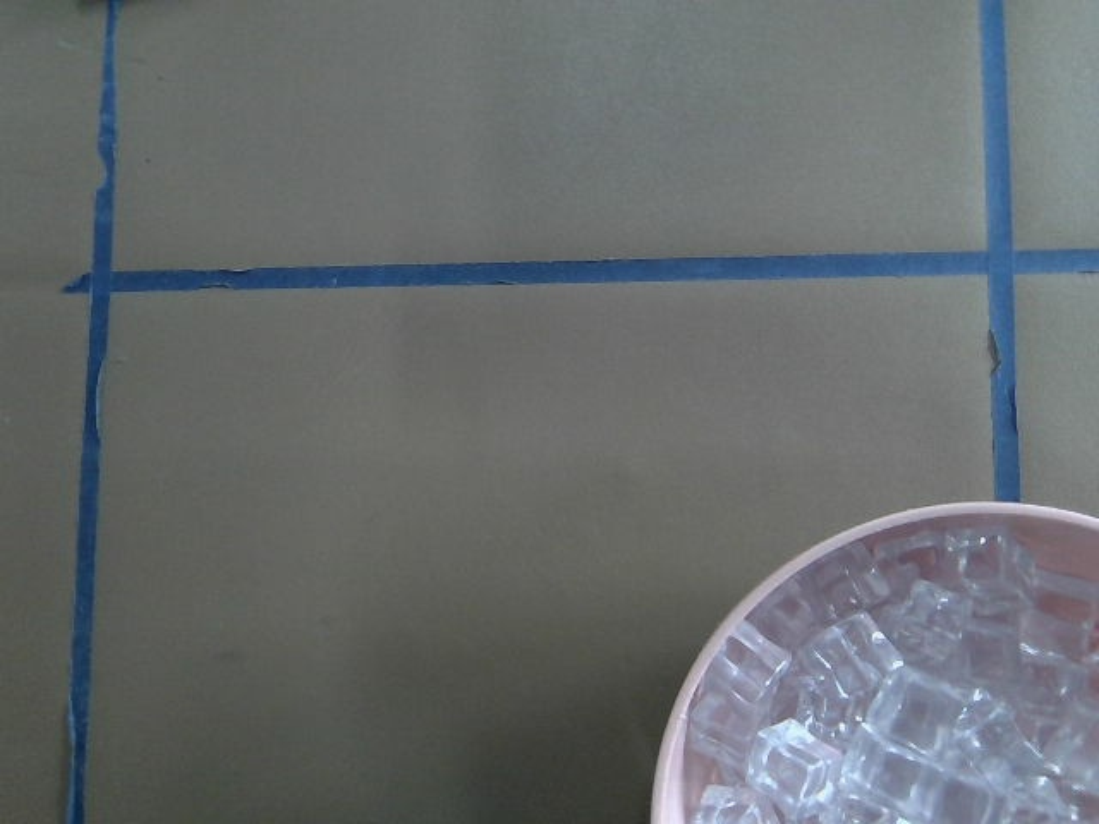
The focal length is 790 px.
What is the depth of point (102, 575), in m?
0.37
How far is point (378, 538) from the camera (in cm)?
35.5
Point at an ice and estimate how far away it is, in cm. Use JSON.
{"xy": [792, 768], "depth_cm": 27.3}
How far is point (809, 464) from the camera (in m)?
0.34
